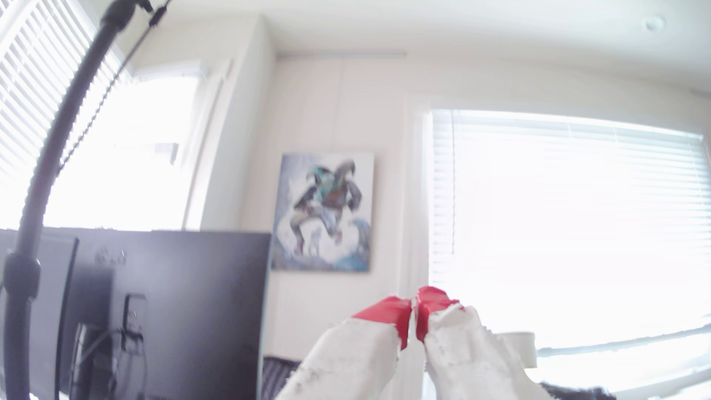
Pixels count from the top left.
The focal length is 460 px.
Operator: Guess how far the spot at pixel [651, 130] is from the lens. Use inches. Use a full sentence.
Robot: In this image, the depth of the spot at pixel [651, 130] is roughly 54.7 inches.
